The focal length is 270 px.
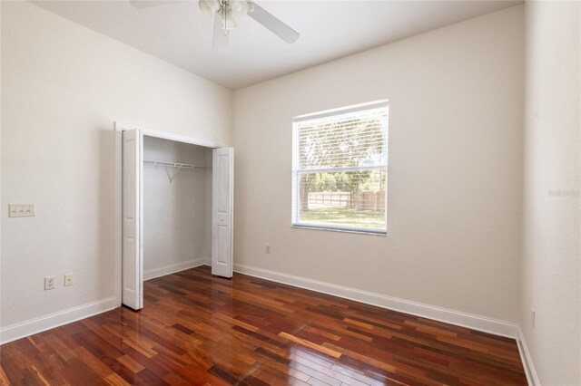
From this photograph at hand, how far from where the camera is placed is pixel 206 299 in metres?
3.31

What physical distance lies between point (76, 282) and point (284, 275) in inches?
94.6

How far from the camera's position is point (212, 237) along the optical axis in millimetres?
4312

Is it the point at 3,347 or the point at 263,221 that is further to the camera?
the point at 263,221

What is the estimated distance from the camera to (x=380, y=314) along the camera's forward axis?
9.60ft

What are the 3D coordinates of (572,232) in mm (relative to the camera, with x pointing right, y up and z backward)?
(1232, -173, -1196)

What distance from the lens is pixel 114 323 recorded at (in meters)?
2.70

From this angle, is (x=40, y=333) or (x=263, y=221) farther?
(x=263, y=221)

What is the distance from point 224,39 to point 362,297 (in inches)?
119

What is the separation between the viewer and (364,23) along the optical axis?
272cm

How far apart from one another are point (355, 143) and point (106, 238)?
3090 mm

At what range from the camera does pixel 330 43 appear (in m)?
3.11

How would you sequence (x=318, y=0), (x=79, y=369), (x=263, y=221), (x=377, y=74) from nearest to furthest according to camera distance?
(x=79, y=369), (x=318, y=0), (x=377, y=74), (x=263, y=221)

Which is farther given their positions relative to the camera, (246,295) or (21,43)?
(246,295)

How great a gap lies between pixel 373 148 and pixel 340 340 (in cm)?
210

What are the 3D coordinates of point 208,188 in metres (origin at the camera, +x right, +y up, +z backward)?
(-1.50, 0.07, -5.00)

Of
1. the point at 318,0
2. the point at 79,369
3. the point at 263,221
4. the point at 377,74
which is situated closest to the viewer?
the point at 79,369

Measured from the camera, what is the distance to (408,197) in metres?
2.99

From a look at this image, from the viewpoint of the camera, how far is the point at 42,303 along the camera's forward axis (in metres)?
2.57

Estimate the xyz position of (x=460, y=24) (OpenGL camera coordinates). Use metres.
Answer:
(1.68, 1.67, -2.70)

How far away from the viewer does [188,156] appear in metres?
4.69

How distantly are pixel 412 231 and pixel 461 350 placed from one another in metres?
1.13

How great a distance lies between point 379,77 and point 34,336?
4.30 meters
